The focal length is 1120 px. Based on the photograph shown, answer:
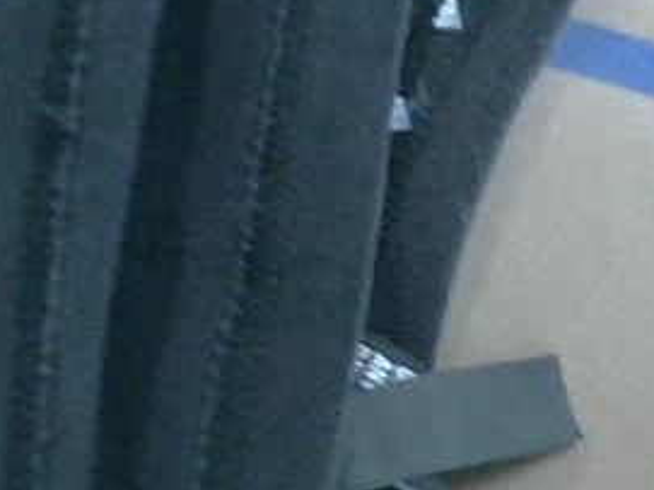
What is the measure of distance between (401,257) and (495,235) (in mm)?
18

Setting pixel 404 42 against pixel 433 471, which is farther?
pixel 404 42

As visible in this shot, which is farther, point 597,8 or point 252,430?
point 597,8

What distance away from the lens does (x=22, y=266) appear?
179mm

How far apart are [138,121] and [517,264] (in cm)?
6.7

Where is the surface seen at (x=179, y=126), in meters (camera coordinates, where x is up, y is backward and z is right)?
(0.019, -0.188, -0.023)

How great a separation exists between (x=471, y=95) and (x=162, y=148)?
0.174 ft

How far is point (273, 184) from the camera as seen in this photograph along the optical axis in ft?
0.613

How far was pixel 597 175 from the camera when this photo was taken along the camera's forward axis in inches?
7.82

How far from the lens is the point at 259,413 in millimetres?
178

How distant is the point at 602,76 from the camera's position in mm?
202

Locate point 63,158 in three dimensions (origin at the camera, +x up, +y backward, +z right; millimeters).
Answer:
(13, -182, -40)

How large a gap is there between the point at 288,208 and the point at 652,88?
0.234ft

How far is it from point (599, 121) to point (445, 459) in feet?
0.226

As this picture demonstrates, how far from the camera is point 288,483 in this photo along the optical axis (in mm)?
173

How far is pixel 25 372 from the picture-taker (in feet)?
0.577

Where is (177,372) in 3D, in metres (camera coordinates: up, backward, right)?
(-0.020, -0.180, -0.023)

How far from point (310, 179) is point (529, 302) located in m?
0.044

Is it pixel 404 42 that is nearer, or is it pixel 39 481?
pixel 39 481

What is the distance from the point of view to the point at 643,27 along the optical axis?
0.204 metres

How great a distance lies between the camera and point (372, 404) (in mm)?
177
